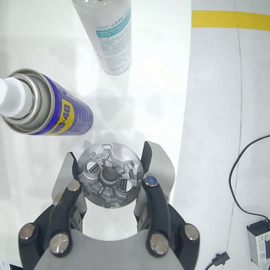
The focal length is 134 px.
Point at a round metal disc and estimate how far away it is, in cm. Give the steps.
Location: (109, 179)
Endpoints: (109, 143), (112, 207)
Size in the image = sqrt((112 - 109)^2 + (207 - 143)^2) = 64 px
Real size: about 5.0 cm
Distance from the camera = focal length * real size / size in the image = 134 * 5.0 / 64 = 10.5 cm
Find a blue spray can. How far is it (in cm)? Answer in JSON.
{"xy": [53, 111], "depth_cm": 9.1}
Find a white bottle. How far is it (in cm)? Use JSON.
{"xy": [112, 42], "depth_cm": 10.3}
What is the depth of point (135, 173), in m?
0.101
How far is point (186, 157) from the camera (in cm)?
69.4
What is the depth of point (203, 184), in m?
0.695
